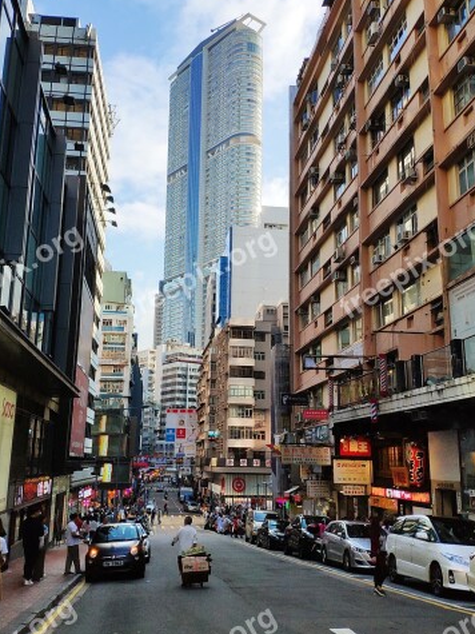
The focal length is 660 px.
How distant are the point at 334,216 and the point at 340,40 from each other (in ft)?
40.6

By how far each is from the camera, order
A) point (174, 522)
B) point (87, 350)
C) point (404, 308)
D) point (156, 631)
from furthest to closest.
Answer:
point (174, 522), point (87, 350), point (404, 308), point (156, 631)

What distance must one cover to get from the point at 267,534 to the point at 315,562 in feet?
25.0

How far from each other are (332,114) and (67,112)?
3715cm

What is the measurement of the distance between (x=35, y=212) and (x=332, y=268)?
2022 centimetres

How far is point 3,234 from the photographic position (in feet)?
62.9

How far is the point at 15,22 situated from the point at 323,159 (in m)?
28.8

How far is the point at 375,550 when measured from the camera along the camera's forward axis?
48.7 ft

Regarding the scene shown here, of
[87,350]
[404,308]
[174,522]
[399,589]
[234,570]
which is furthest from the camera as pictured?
[174,522]

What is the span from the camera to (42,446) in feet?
93.5

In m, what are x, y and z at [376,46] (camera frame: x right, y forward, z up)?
(7.36, 34.64, 14.30)

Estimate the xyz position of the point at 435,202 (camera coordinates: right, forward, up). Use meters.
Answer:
(8.02, 26.59, 4.65)

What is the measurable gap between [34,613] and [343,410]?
21.9 metres

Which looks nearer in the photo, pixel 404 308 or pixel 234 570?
pixel 234 570

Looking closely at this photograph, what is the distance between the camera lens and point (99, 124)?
7772cm

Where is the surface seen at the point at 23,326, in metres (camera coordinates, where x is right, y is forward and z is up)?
(-7.68, 23.42, -0.33)

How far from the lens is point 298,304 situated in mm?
51039

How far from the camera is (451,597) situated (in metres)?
14.6

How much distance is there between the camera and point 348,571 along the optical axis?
66.4ft

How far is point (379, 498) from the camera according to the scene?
1243 inches

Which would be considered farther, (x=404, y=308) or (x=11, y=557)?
(x=404, y=308)

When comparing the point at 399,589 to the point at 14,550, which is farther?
the point at 14,550

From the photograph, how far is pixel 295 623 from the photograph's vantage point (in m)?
10.3
